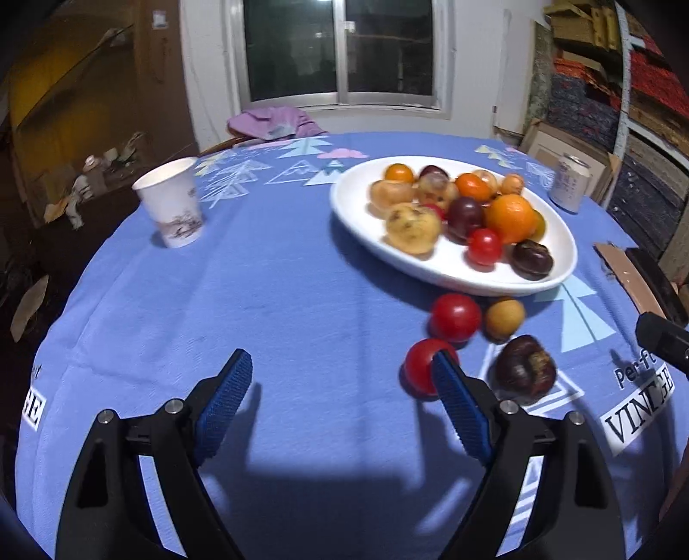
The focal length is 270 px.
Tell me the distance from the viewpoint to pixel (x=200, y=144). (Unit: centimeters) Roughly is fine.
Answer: 116 cm
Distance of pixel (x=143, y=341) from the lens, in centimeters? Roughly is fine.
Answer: 16 cm
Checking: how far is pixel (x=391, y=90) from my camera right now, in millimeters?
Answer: 1168 mm
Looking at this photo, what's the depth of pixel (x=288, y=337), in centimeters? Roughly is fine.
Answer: 17 cm
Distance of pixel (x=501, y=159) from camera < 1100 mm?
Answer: Yes
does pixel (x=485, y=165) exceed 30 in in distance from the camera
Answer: No
